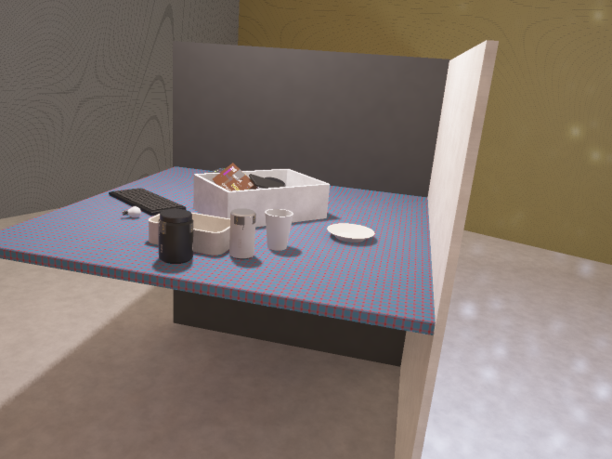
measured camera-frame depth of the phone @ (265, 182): 1.62 meters.
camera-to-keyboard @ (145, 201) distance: 1.70 meters.
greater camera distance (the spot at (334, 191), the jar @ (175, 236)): The spot at (334, 191).
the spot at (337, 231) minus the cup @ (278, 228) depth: 0.21 meters.
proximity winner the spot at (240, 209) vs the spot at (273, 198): The spot at (240, 209).
